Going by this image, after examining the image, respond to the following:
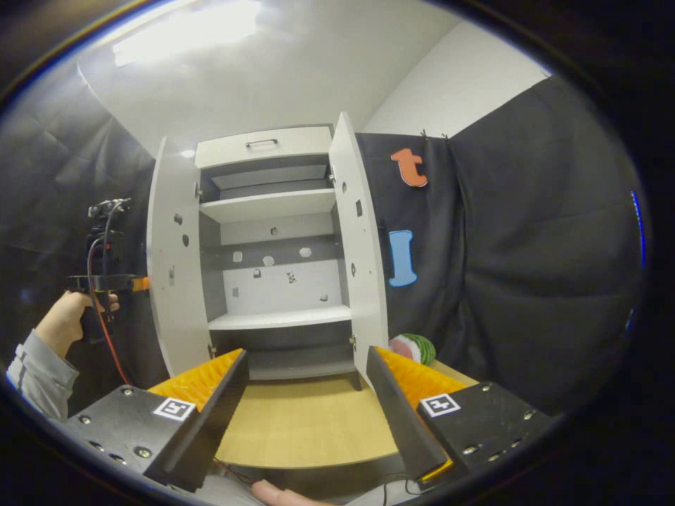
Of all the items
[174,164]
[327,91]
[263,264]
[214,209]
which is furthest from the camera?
[327,91]

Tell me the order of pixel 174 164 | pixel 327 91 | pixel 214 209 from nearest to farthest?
1. pixel 174 164
2. pixel 214 209
3. pixel 327 91

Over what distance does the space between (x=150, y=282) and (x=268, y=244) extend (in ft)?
1.996

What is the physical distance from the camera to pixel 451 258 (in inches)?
45.70

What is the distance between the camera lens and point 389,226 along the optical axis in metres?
1.140

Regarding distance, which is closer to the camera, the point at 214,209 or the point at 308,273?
the point at 214,209

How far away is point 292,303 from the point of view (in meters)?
0.977

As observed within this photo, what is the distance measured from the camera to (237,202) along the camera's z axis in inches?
28.38

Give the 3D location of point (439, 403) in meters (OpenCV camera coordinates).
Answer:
(0.047, 0.072, 0.069)

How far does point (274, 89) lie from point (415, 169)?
1611 mm

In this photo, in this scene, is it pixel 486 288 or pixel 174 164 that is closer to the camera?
pixel 174 164

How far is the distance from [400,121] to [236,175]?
180.7 centimetres

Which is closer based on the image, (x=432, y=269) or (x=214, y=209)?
(x=214, y=209)

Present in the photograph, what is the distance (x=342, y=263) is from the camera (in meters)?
0.918

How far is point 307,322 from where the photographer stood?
2.242ft

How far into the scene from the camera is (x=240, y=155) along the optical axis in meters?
0.683

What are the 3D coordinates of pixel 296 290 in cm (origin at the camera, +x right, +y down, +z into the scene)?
(-18.2, 19.2, 98.5)

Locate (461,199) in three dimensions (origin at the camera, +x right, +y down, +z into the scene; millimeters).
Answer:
(761, -366, 1187)

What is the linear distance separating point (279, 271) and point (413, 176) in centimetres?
94.5

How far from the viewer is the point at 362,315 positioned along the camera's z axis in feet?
1.909

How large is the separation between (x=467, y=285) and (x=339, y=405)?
99.0 centimetres

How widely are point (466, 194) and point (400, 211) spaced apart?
472 millimetres

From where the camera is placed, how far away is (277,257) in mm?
987
